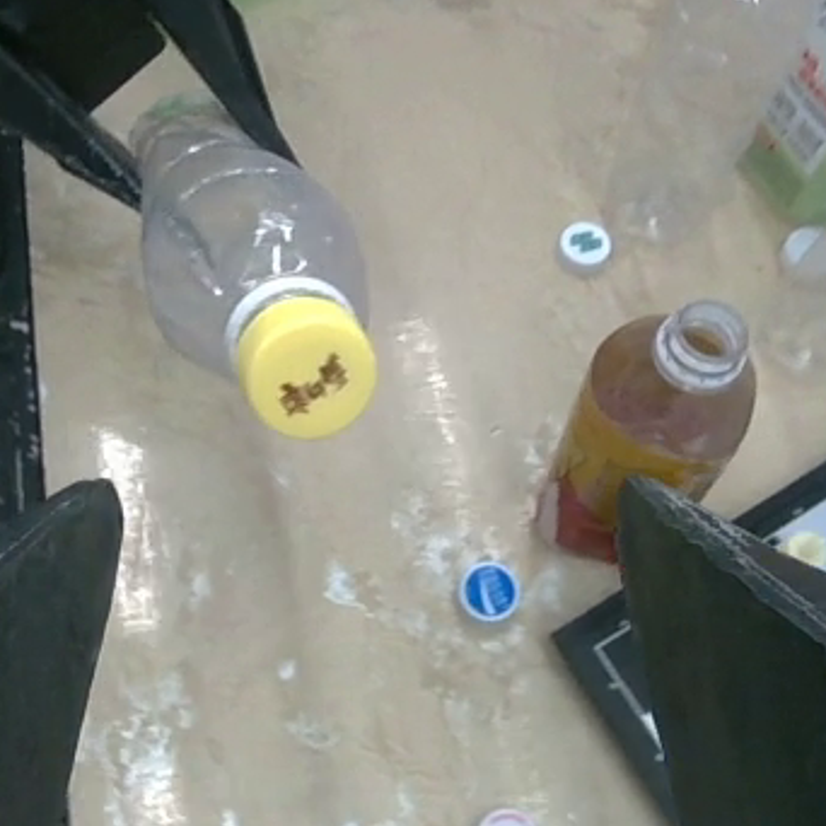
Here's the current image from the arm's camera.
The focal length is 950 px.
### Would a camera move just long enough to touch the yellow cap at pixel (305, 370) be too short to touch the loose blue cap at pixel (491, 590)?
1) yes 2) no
1) yes

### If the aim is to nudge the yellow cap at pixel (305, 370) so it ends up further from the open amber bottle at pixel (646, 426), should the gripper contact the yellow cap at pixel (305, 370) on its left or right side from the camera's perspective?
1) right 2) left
1) right

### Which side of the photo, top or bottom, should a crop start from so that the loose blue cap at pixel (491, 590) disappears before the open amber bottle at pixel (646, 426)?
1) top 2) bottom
2) bottom

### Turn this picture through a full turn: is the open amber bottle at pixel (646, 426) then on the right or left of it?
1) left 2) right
2) right

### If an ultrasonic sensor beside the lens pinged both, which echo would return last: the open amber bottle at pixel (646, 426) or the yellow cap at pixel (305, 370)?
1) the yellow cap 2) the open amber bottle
2) the open amber bottle

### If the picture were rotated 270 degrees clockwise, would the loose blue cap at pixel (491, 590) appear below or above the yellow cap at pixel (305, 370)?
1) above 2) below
1) above

